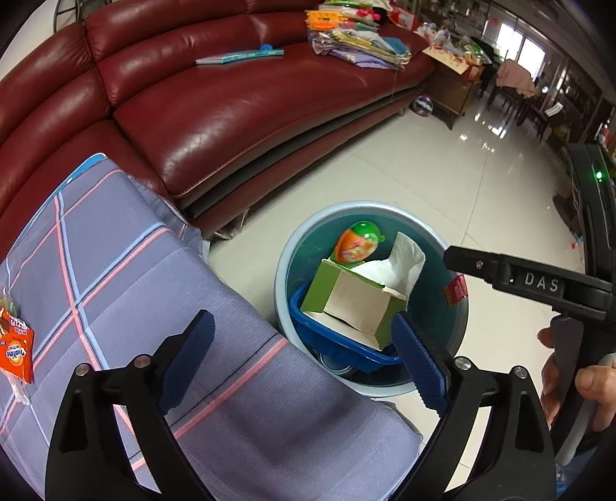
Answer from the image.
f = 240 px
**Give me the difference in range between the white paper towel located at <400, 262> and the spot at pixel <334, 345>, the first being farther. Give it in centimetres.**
8 cm.

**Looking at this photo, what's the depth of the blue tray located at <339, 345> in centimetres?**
23 cm.

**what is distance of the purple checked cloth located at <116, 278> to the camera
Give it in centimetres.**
17 cm.

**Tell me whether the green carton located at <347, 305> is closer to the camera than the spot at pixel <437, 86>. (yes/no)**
Yes.

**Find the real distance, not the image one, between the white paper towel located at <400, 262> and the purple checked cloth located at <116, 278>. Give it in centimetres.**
34 cm.

